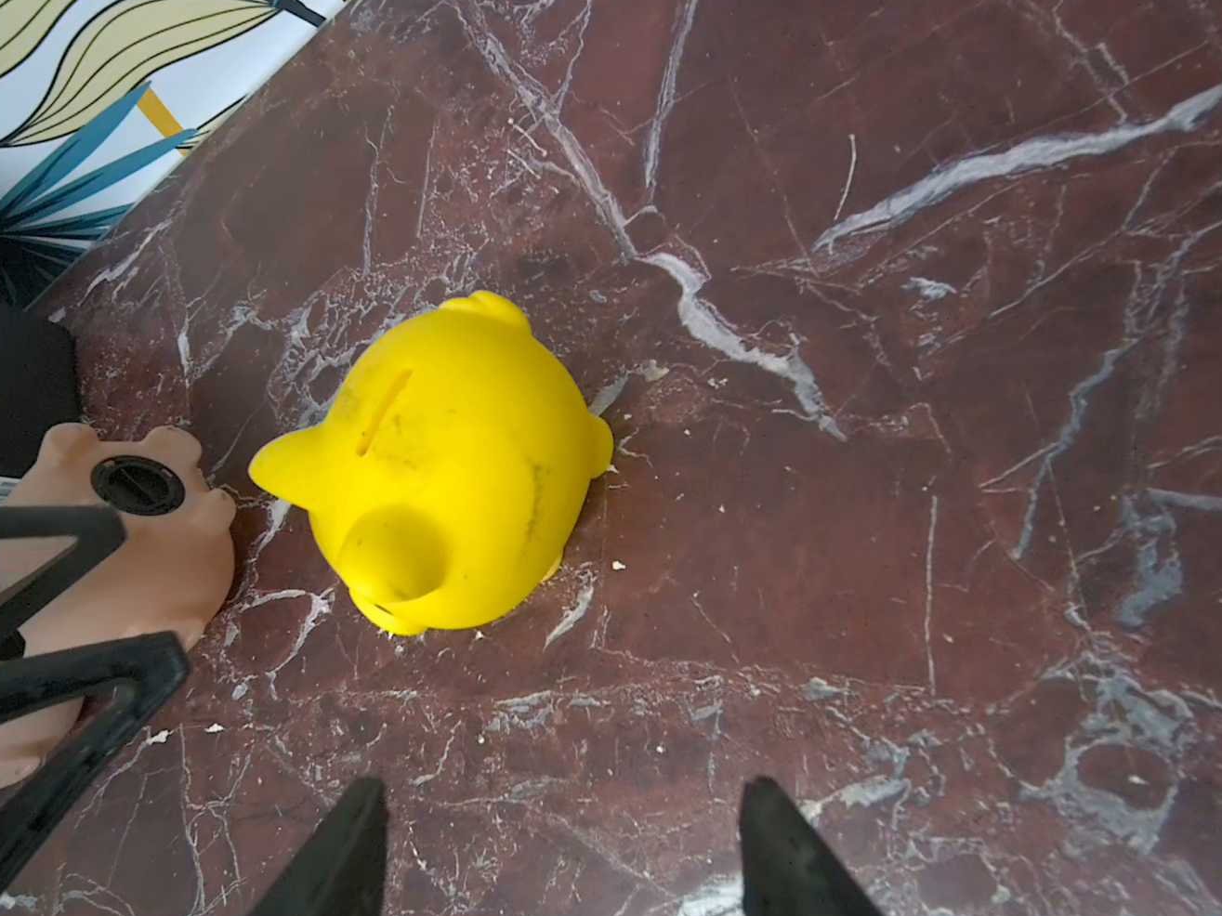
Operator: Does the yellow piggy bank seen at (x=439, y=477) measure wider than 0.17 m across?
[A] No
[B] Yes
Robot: A
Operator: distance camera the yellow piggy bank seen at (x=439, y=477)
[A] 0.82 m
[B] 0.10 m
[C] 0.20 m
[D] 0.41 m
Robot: C
